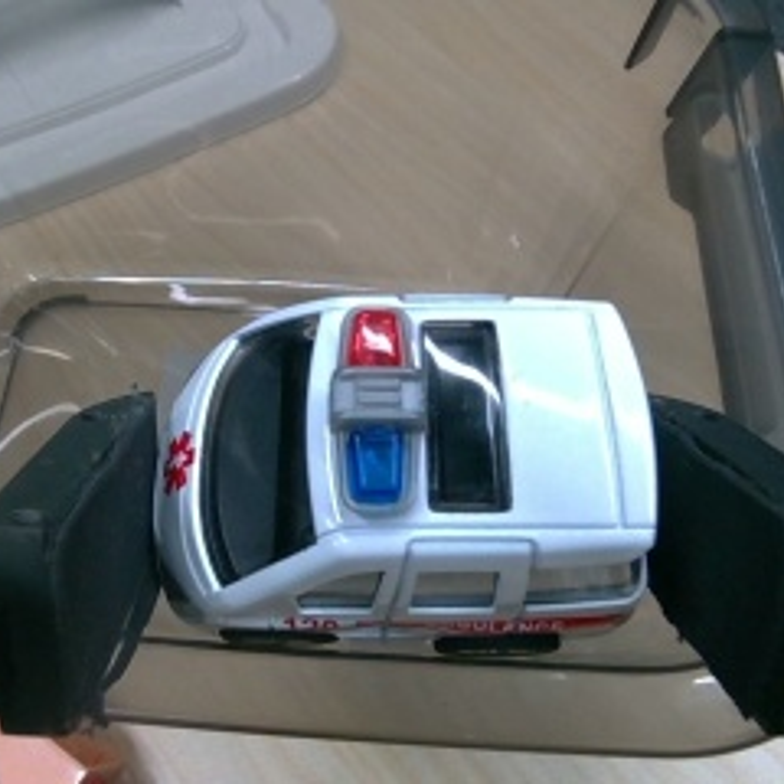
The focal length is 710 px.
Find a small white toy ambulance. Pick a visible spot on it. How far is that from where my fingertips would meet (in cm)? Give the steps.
Where the fingertips would meet: pixel (384, 433), depth ~ 11.2 cm
Small white toy ambulance: pixel (409, 478), depth ~ 7.6 cm
Ahead = object depth - fingertip depth = 7.6 - 11.2 = -3.6 cm
Right of the fingertips ~ 0.0 cm
Down from the fingertips ~ 0.3 cm
Total distance = sqrt(ahead**2 + right**2 + down**2) = sqrt((-3.6)**2 + 0.0**2 + 0.3**2) = 3.6 cm
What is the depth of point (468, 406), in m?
0.080
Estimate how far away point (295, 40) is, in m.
0.315
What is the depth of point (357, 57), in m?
0.320
